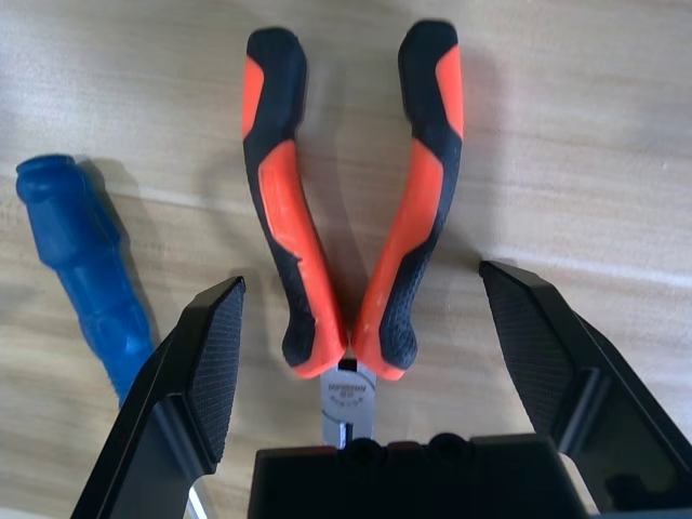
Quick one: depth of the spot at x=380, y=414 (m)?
0.136 m
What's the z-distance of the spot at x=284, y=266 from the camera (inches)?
4.4 in
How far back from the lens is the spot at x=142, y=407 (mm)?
74 mm
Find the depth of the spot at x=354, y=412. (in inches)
5.0 in
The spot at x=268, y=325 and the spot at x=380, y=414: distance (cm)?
4.6 cm
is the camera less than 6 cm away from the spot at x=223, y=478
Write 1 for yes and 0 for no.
0
